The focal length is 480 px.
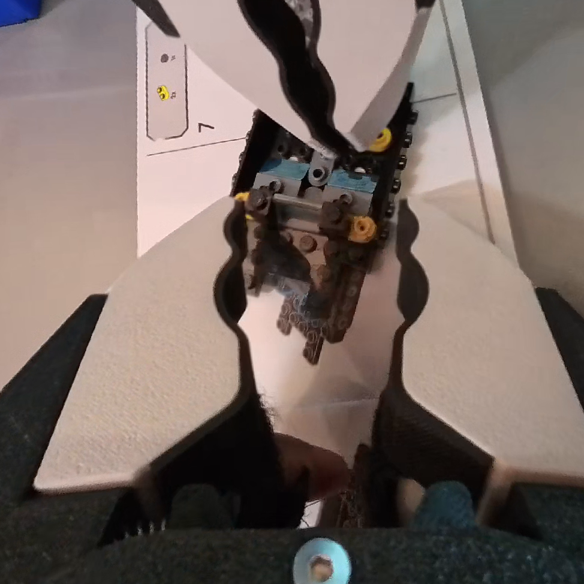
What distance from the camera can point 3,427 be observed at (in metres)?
0.075

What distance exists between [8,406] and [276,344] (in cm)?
9.0

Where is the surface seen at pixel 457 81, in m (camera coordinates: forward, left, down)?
(0.156, -0.057, -0.074)

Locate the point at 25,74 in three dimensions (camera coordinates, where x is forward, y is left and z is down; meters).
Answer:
(0.208, 0.116, -0.097)

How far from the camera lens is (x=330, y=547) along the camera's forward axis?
5.6cm

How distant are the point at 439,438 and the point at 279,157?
0.122 metres

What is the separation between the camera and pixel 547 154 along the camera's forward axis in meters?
0.147

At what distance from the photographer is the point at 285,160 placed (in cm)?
16.5

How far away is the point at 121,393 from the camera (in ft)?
0.256

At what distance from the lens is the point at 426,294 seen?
0.092 metres

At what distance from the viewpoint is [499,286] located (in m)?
0.092

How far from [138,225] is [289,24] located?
0.320ft

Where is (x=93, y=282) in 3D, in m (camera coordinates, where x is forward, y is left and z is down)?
(0.184, 0.073, -0.006)

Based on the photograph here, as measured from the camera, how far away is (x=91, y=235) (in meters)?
0.187

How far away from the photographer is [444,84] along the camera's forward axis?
0.514ft
